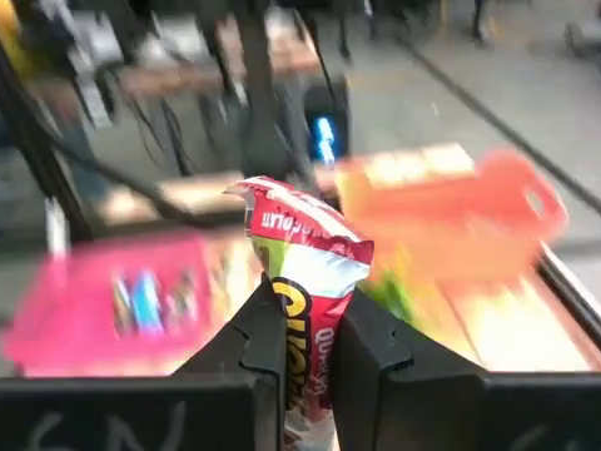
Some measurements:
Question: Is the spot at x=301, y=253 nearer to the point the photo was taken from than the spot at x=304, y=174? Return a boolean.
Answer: True

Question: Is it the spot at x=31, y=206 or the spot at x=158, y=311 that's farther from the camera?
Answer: The spot at x=31, y=206.

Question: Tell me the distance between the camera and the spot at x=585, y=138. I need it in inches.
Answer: 100.3 in.

